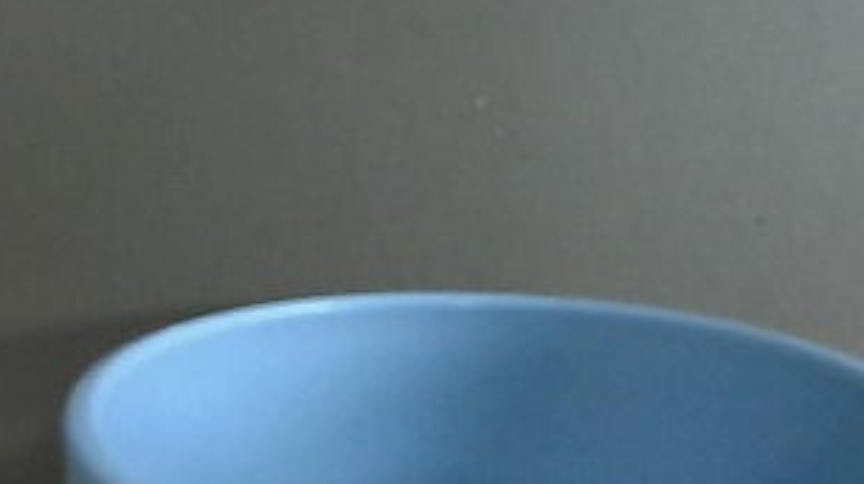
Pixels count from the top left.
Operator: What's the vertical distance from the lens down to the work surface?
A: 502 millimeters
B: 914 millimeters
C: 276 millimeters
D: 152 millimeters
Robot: D
